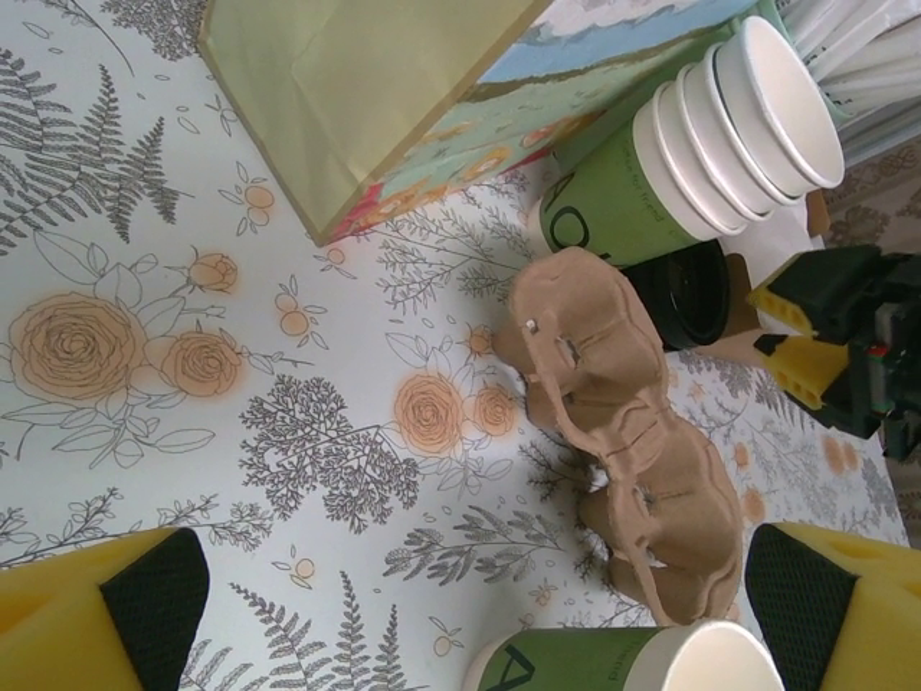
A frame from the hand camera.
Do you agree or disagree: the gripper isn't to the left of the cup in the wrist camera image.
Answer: disagree
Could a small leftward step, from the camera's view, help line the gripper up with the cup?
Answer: no
